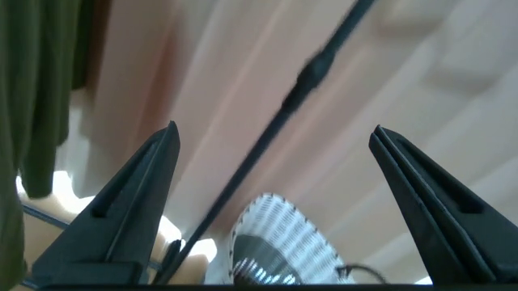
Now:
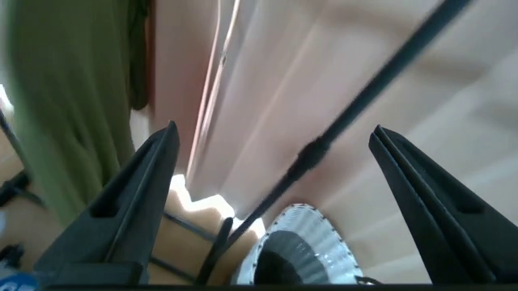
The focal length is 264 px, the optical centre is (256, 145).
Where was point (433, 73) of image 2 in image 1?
[393, 33]
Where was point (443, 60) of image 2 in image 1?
[402, 19]
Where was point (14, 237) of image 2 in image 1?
out of view
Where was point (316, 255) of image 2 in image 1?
[287, 258]
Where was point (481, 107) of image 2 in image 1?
[429, 71]
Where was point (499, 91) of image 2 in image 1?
[442, 53]
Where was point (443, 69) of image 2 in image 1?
[401, 30]
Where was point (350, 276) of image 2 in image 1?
[330, 269]
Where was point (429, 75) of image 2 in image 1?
[390, 36]
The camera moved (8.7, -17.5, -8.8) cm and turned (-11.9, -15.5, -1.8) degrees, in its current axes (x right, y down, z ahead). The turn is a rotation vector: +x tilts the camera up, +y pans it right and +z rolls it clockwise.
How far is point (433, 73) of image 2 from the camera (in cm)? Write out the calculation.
Same point in image 1: (393, 33)
Lens distortion: small
Corrected for the turn = (393, 33) rotated by (11.9, 15.5, 1.8) degrees = (539, -70)
Disparity in y = -70 − 73 = -143 px
Pixels from centre = -70 − 145 = -215 px
Depth = (focal length × move down − pixels from centre × move ahead) ÷ disparity = (264 × (-17.5) − (-215) × (-8.8)) ÷ (-143) = (-4620 − 1892) ÷ (-143) = -6512 ÷ (-143) = 45.5 cm
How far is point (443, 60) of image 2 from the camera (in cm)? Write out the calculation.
Same point in image 1: (402, 19)
Lens distortion: small
Corrected for the turn = (402, 19) rotated by (11.9, 15.5, 1.8) degrees = (559, -95)
Disparity in y = -95 − 60 = -155 px
Pixels from centre = -95 − 145 = -240 px
Depth = (focal length × move down − pixels from centre × move ahead) ÷ disparity = (264 × (-17.5) − (-240) × (-8.8)) ÷ (-155) = (-4620 − 2112) ÷ (-155) = -6732 ÷ (-155) = 43.4 cm
